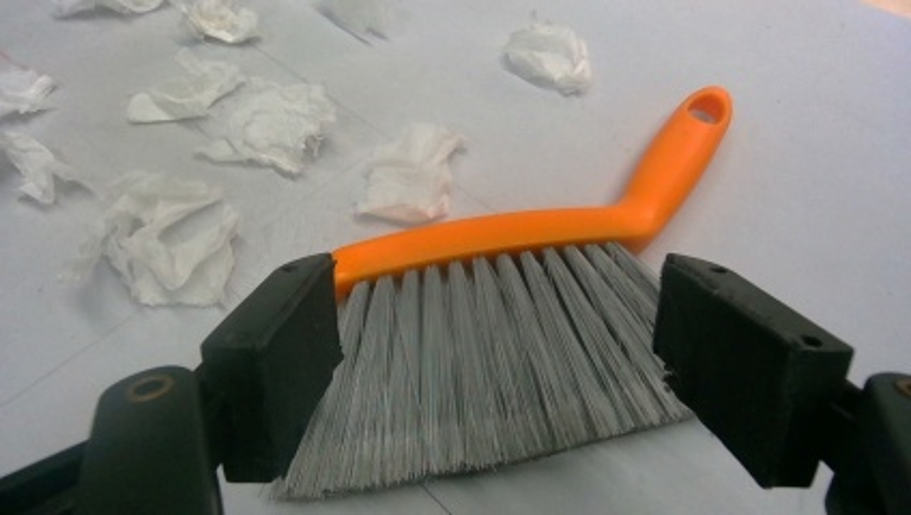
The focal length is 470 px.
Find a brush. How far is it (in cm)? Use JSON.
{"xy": [501, 370], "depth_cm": 12.8}
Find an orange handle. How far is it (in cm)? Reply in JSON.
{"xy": [628, 222], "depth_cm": 17.0}
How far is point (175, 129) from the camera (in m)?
0.20
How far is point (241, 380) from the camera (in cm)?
6.6
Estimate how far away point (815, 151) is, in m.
0.21
